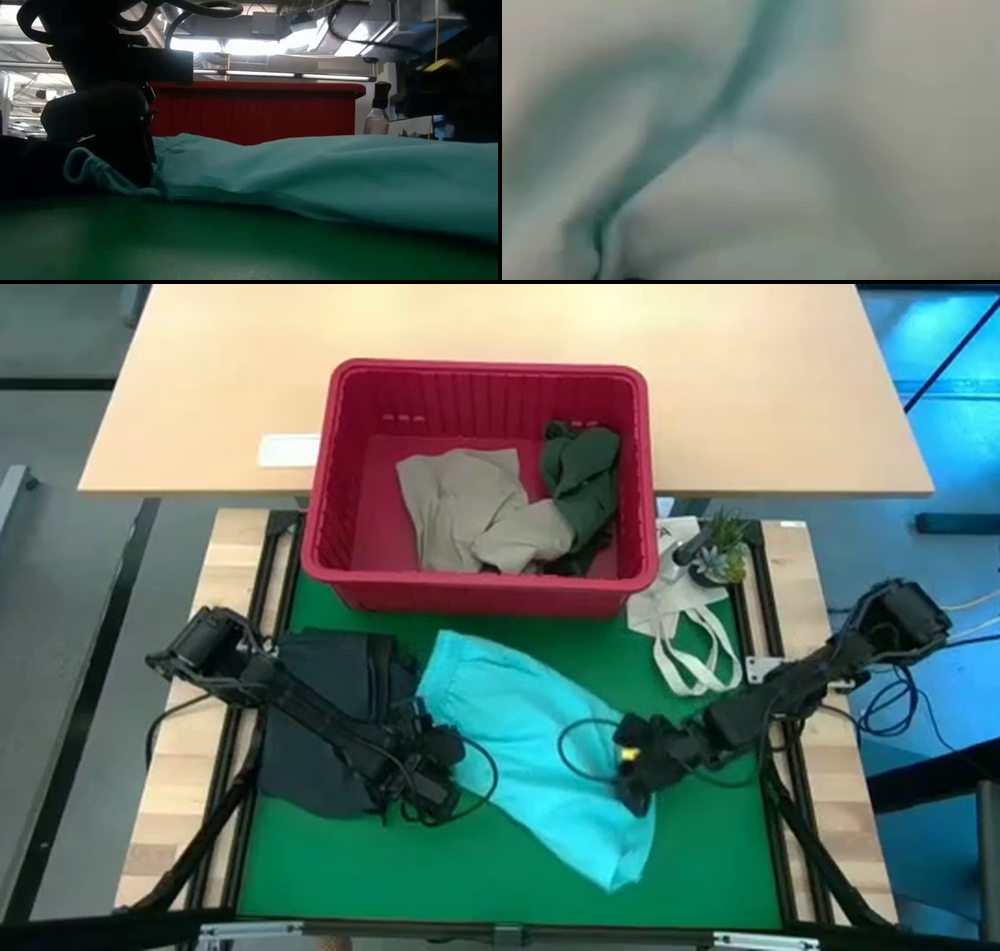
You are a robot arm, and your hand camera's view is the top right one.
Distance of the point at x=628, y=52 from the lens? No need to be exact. Depth: 11 centimeters.
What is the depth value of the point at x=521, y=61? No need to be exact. 11 centimeters.
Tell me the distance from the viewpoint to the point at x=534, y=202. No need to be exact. It's 11 centimeters away.
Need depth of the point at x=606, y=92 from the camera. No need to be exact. 11 centimeters, roughly.
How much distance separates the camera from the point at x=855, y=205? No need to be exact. The depth is 10 centimeters.
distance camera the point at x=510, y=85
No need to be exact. Maybe 11 centimeters.
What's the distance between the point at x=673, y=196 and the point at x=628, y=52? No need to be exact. approx 3 centimeters
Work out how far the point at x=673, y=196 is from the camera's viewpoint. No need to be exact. That's 10 centimeters.
